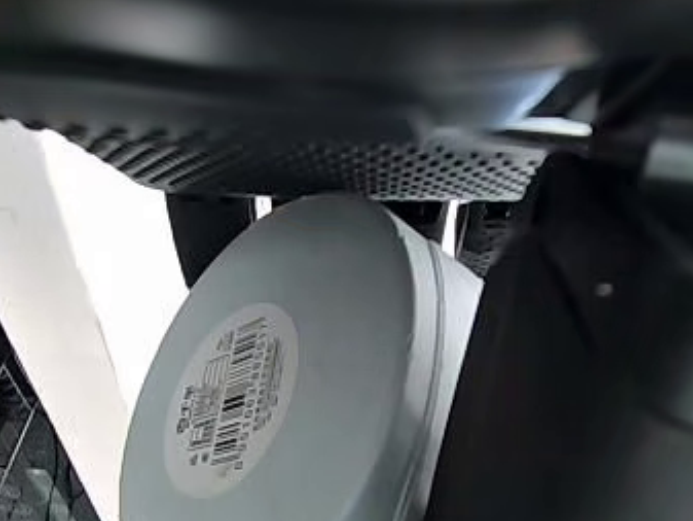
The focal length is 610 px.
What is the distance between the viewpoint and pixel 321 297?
87mm

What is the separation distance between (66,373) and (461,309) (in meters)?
0.238

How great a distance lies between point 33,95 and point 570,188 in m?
0.045

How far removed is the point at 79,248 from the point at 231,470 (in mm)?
166

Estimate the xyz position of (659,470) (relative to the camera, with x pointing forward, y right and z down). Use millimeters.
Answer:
(42, 23, 15)

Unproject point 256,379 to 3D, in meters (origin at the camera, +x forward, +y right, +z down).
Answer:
(0.089, -0.013, 0.017)

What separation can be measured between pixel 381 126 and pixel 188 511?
6.2cm

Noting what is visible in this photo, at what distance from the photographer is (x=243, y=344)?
0.095m

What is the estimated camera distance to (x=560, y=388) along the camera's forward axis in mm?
47

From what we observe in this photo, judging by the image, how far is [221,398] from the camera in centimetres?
9.2

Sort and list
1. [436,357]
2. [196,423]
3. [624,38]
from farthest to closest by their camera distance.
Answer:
[196,423] > [436,357] > [624,38]

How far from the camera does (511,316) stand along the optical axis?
0.054 m

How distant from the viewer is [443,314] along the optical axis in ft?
0.252

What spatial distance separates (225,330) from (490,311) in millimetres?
54

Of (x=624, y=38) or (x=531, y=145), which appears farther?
(x=531, y=145)

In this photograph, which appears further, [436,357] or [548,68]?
[436,357]

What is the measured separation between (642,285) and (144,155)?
6.4 cm

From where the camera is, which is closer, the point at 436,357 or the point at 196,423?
the point at 436,357

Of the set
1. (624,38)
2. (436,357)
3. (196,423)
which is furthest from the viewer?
(196,423)

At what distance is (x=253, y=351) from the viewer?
92mm

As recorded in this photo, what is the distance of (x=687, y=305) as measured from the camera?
1.58 inches

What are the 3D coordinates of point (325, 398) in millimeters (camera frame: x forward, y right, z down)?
(77, -3, 18)

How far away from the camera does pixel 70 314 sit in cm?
24.5
